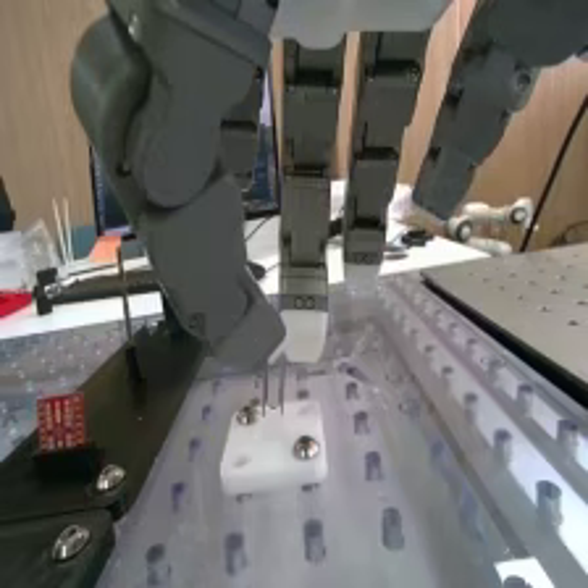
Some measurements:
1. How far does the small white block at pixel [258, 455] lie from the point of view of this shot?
Close to 13.4 cm.
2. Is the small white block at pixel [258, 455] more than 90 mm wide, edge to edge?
no
